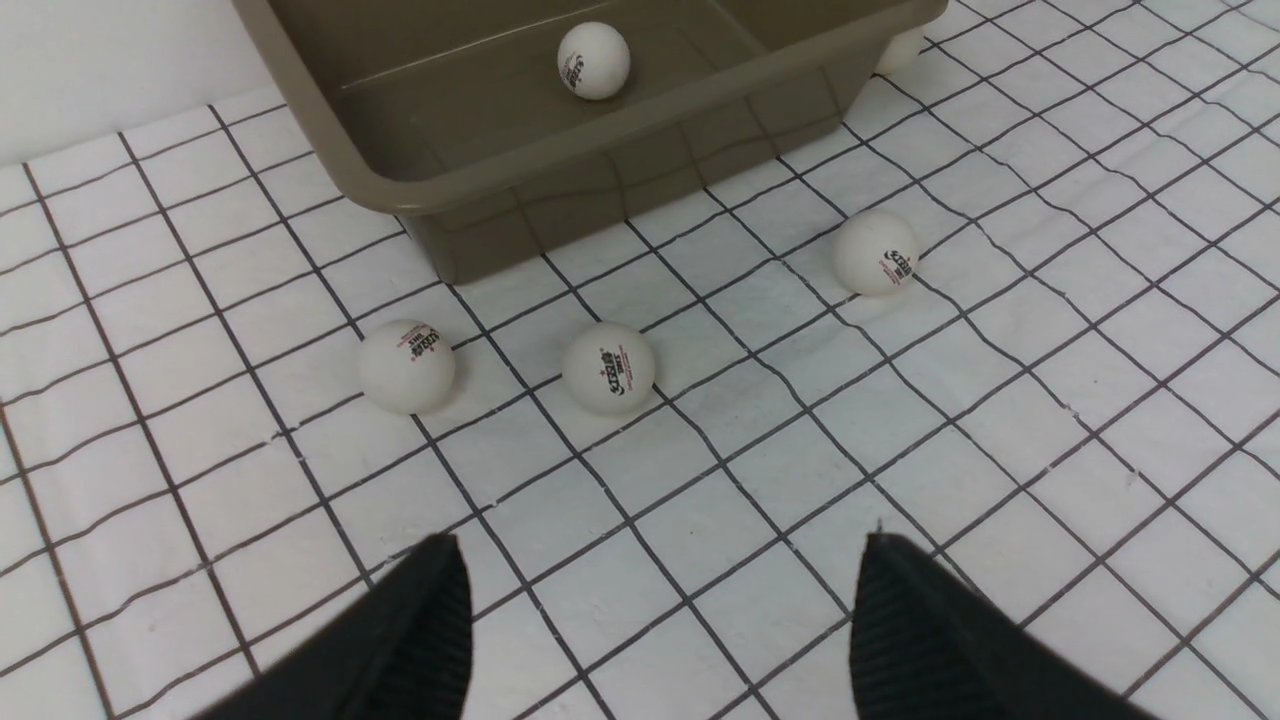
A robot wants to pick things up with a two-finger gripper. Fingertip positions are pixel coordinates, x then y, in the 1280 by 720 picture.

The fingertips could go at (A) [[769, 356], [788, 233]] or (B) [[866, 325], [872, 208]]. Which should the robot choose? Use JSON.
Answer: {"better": "B", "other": "misses"}

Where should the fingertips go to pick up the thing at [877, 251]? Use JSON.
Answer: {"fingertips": [[810, 246], [933, 284]]}

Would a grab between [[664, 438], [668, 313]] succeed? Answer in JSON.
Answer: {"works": false, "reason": "slips"}

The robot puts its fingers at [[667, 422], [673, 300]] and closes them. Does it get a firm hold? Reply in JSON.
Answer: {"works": false, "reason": "slips"}

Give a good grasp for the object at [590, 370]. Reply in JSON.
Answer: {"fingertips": [[539, 384], [675, 384]]}

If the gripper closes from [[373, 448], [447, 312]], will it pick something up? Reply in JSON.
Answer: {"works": false, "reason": "blocked"}

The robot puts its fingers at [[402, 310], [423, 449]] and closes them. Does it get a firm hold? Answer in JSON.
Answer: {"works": false, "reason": "blocked"}

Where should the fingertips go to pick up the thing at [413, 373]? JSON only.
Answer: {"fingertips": [[356, 346], [475, 413]]}

